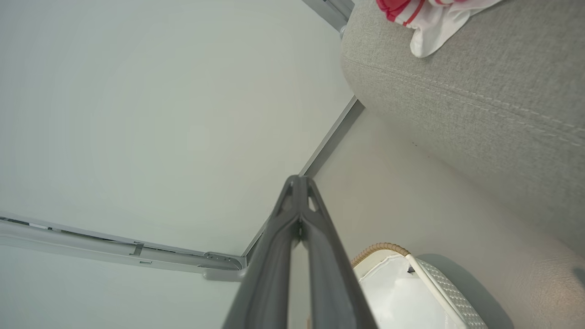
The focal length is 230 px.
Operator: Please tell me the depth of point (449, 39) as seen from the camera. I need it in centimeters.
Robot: approximately 17.8 centimeters
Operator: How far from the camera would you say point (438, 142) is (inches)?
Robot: approximately 9.3 inches
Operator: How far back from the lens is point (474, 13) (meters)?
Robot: approximately 0.157 meters
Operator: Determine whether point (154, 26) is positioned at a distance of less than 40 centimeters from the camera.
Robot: no
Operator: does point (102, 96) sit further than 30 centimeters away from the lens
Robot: yes
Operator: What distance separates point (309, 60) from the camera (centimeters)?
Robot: approximately 62.1 centimeters
